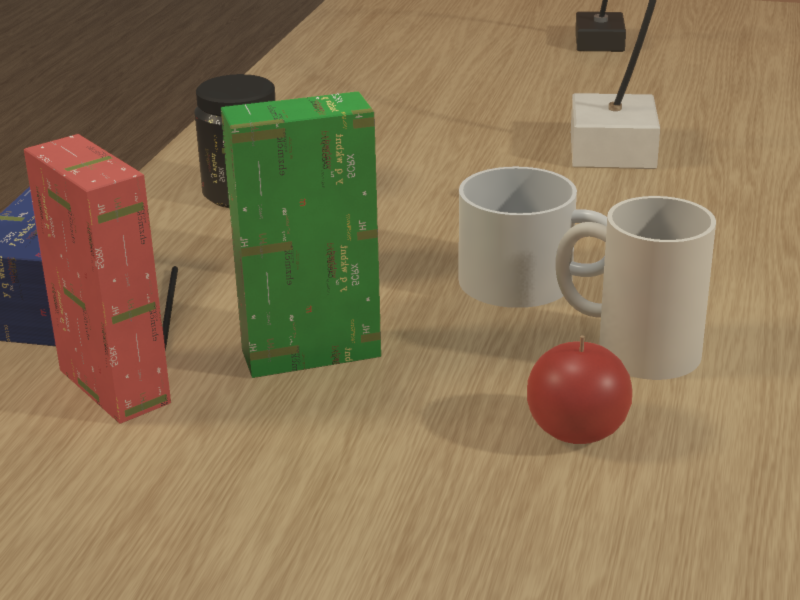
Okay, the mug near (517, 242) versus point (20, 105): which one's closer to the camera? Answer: mug near (517, 242)
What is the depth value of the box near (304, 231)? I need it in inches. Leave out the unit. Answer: 34.2
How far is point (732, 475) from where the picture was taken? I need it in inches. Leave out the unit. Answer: 31.7
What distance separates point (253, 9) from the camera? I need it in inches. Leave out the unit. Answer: 174.7
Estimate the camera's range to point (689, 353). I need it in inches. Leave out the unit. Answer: 35.4
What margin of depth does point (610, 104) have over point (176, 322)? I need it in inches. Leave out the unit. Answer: 9.5
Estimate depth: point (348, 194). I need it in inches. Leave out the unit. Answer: 34.1
